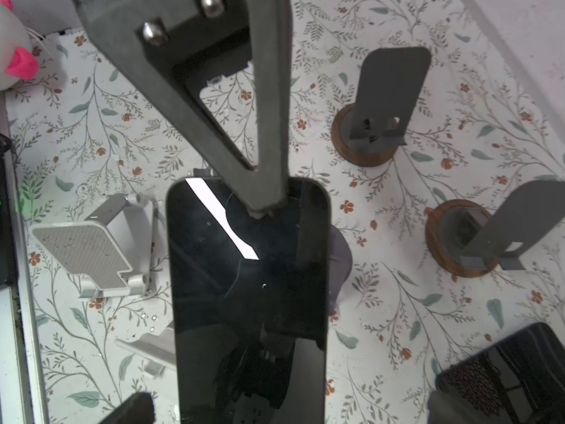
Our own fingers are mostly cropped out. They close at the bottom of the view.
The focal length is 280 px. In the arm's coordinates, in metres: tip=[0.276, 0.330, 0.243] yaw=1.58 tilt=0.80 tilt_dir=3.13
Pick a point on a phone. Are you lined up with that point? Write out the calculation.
Phone: at (247, 266)
Going straight down, the gripper lands at: (286, 393)
Offset right in the image ≈ -0.017 m
Offset up in the image ≈ 0.049 m
Image right, in the arm's axes = (cos(yaw), sin(yaw)) = (cos(1.58), sin(1.58)) = (-0.009, 1.000)
Image up, in the arm's axes = (-sin(yaw), cos(yaw)) = (-1.000, -0.009)
Move = offset right · image right + offset up · image up = -0.017 · (-0.009, 1.000) + 0.049 · (-1.000, -0.009) = (-0.049, -0.017) m
Goal = tip + move = (0.276, 0.330) + (-0.049, -0.017) = (0.227, 0.313) m
Distance to move = √((-0.049)² + (-0.017)²) = 0.052 m
Lined up (within 0.02 m)? 0.052 ≥ 0.02, so no
